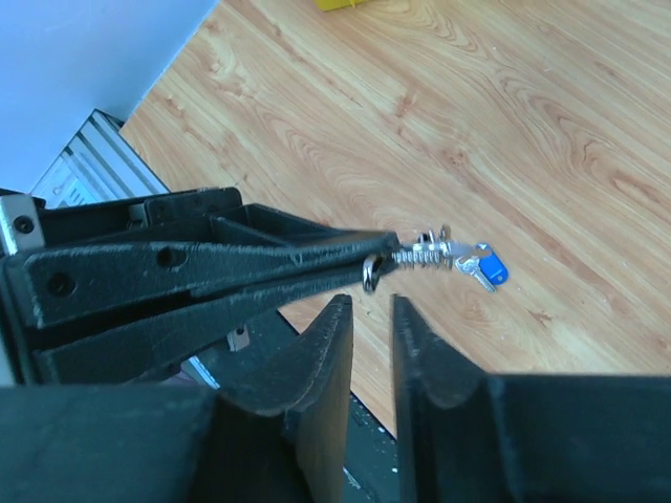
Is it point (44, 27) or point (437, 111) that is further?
point (44, 27)

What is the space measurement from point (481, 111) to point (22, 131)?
61.4cm

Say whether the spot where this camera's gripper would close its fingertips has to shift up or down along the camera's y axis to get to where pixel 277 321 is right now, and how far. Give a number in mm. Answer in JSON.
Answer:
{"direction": "down", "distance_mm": 67}

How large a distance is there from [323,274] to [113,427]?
0.135 m

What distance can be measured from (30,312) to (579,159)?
475 millimetres

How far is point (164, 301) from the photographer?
0.533 ft

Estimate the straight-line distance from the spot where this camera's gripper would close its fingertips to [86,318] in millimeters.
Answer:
86

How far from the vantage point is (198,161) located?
62.3 centimetres

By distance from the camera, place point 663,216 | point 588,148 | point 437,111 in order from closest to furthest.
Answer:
point 663,216 < point 588,148 < point 437,111

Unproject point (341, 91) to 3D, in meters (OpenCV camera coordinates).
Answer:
(0.009, -0.198, 0.555)

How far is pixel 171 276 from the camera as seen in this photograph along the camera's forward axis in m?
0.157

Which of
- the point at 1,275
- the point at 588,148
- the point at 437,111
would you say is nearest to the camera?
the point at 1,275

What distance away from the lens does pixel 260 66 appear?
603 millimetres

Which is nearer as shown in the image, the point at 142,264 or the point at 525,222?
the point at 142,264

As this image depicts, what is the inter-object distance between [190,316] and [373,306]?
0.366 meters

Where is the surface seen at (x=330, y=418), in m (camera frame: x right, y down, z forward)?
(-0.001, 0.029, 0.079)

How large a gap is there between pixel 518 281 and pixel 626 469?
46.3 centimetres

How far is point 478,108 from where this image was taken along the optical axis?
0.490 meters

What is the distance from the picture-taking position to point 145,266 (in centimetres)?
15.3

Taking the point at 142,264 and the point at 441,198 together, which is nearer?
the point at 142,264

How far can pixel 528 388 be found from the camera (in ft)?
0.107

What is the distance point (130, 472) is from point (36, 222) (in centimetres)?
14.9

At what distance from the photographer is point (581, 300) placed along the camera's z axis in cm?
43.3

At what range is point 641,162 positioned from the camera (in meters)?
0.425

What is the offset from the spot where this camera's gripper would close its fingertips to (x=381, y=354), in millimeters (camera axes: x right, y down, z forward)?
(46, 99, 354)

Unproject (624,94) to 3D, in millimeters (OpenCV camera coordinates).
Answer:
(298, -162, 436)

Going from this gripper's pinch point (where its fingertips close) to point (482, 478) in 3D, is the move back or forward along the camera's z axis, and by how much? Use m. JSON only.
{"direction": "back", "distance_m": 0.115}
